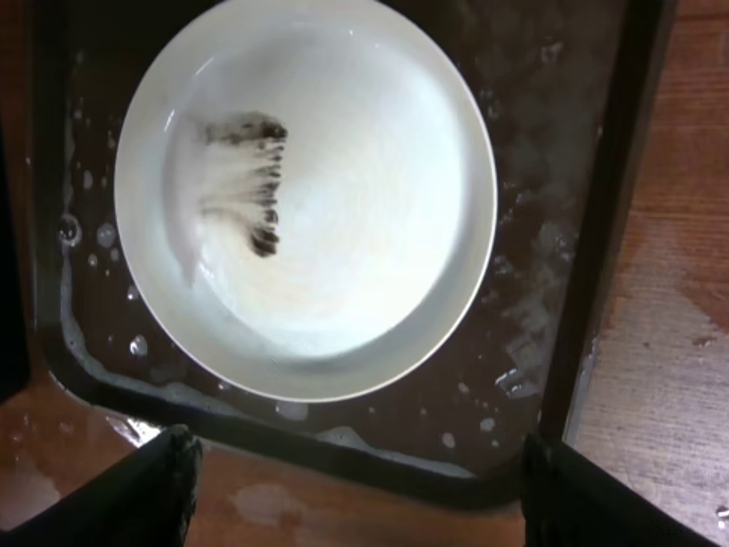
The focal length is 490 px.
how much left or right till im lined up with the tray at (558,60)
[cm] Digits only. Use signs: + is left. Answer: -8.4
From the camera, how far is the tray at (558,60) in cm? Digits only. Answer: 20.5
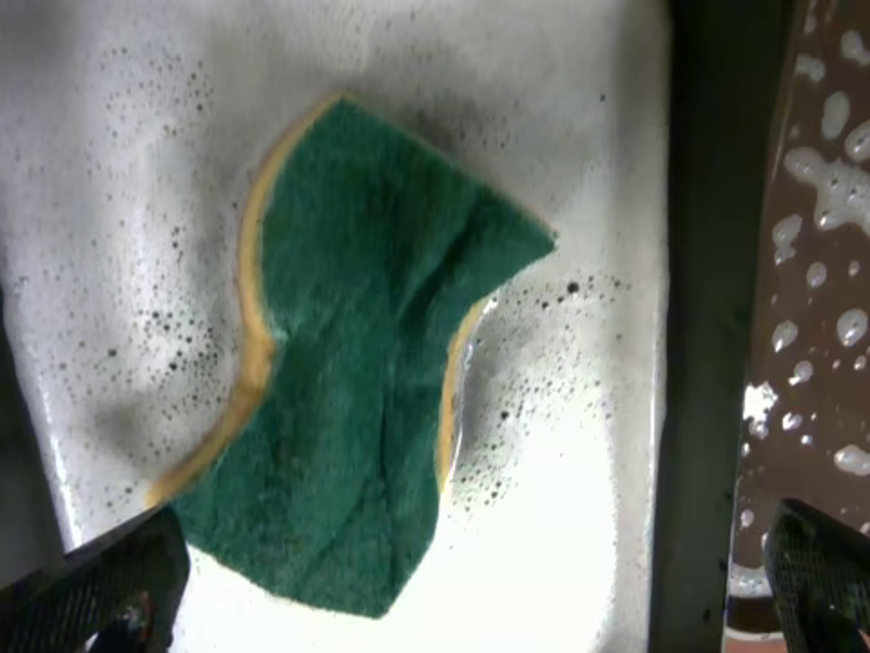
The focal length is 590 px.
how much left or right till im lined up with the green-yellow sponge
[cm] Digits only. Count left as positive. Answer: 2.4
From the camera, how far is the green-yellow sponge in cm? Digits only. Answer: 14.7
